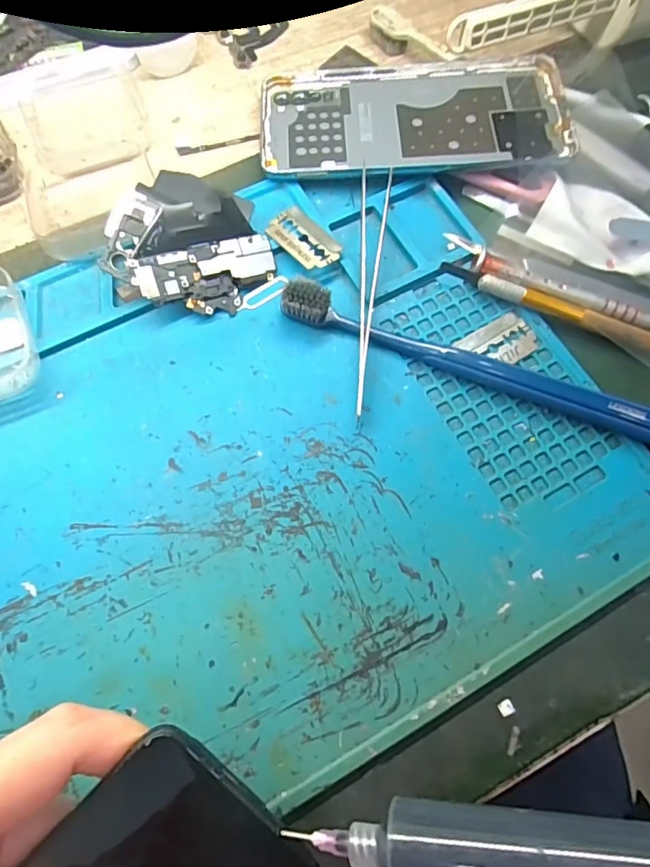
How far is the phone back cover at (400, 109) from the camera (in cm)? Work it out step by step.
Edge pixels: (260, 130), (567, 109)
Physical size ≈ 16.3 cm
Size in pixels = √((567 - 260)² + (130 - 109)²) = 308 px
Focal length ≈ 510 px
Depth = focal length × physical size / size in pixels = 510 × 16.3 / 308 = 27.0 cm
